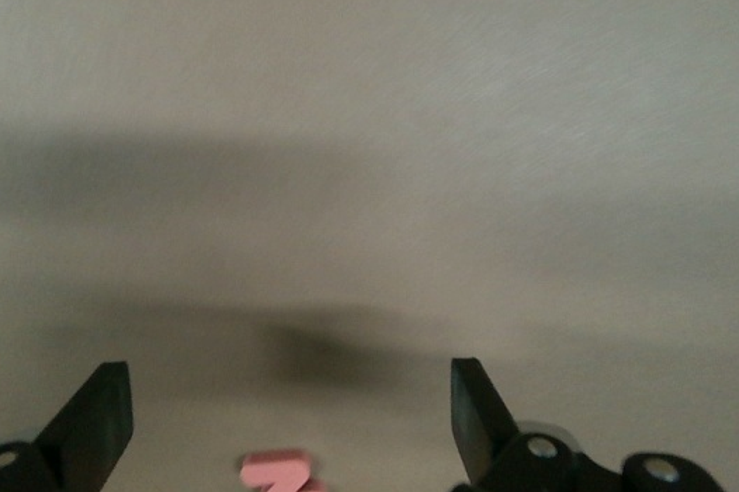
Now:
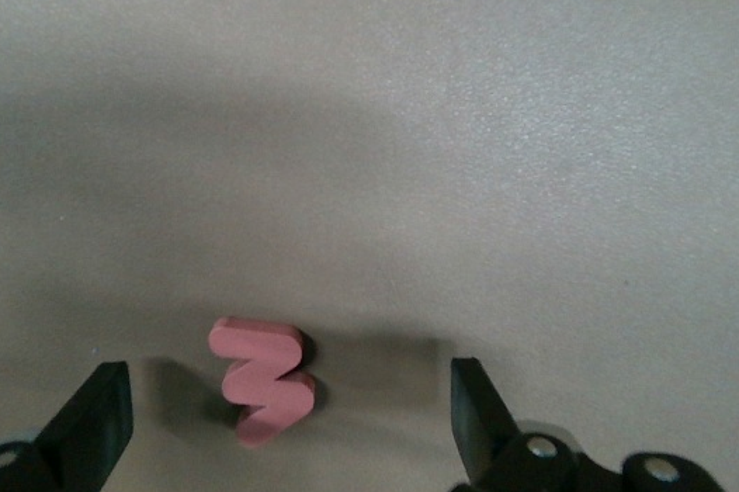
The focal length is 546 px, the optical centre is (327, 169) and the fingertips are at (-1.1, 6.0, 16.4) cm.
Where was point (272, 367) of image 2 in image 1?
[290, 485]
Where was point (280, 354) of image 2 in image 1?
[294, 475]
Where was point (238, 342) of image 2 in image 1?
[262, 472]
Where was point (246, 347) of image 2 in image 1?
[269, 475]
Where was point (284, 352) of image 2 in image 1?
[296, 472]
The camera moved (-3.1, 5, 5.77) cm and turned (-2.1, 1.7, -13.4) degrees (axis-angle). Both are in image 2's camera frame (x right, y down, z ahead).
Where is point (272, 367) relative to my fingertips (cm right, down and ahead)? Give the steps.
Same point in image 1: (290, 485)
Lens distortion: small
Without the rotation = (290, 485) rotated by (2.1, -1.7, 13.4) degrees = (206, 442)
Disparity in y = 442 - 367 = 75 px
Pixels from centre = 442 - 169 = 273 px
Depth = (focal length * move down - pixels from centre * move ahead) / disparity = (546 * 5 - 273 * 5.77) / 75 = (2730 - 1575.21) / 75 = 1154.79 / 75 = 15.4 cm
Right of the camera = (x - centre x) * depth / focal length = (272 - 327) * 15.4 / 546 = -1.6 cm
Down from the camera = (y - centre y) * depth / focal length = (367 - 169) * 15.4 / 546 = 5.6 cm
Offset = (right, down, depth) - fingertips = (-1.6, 5.6, 15.4) - (-1.1, 6.0, 16.4) = (-0.5, -0.4, -1.0) cm
Is that point where the fingertips would close? yes
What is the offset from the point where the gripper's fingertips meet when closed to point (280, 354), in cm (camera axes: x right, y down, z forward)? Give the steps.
Same point in image 1: (294, 475)
Lens distortion: small
Without the rotation = (294, 475) rotated by (2.1, -1.7, 13.4) degrees = (212, 433)
Disparity in y = 433 - 354 = 79 px
Pixels from centre = 433 - 169 = 264 px
Depth = (focal length * move down - pixels from centre * move ahead) / disparity = (546 * 5 - 264 * 5.77) / 79 = (2730 - 1523.28) / 79 = 1206.72 / 79 = 15.3 cm
Right of the camera = (x - centre x) * depth / focal length = (280 - 327) * 15.3 / 546 = -1.3 cm
Down from the camera = (y - centre y) * depth / focal length = (354 - 169) * 15.3 / 546 = 5.2 cm
Offset = (right, down, depth) - fingertips = (-1.3, 5.2, 15.3) - (-1.1, 6.0, 16.4) = (-0.2, -0.8, -1.1) cm
Is that point where the fingertips would close? yes
